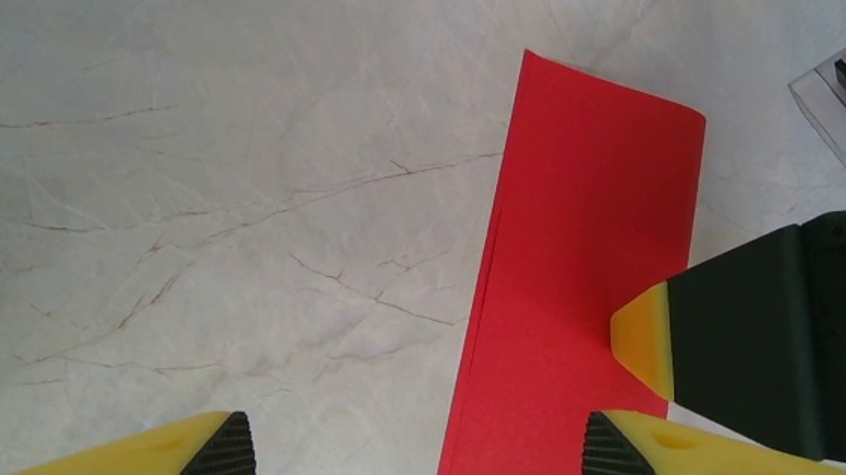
Prompt: fingertips—the red paper seen at x=572, y=353 distance?
Response: I estimate 0.130 m.

